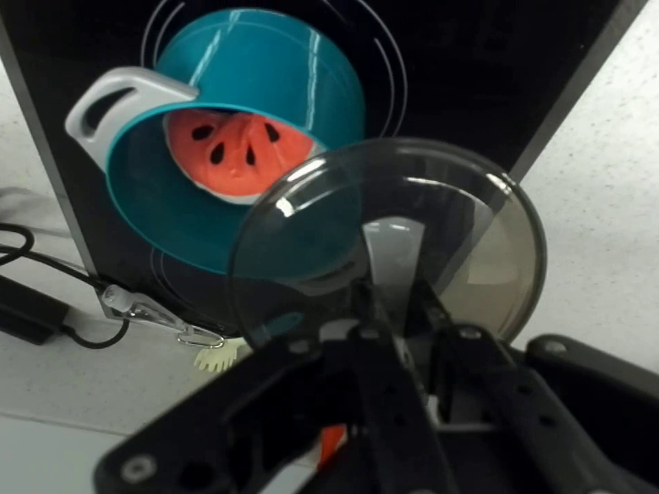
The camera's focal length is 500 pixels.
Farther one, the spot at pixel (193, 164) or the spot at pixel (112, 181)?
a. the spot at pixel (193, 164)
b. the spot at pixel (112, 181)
a
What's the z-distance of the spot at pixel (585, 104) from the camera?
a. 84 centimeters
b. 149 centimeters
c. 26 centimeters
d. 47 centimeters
c
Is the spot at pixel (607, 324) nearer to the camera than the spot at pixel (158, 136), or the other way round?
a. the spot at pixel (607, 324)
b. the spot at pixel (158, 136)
b
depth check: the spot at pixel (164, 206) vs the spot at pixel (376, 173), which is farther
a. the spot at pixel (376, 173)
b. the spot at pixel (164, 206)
b
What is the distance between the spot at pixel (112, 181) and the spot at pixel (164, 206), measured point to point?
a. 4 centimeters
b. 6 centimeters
a
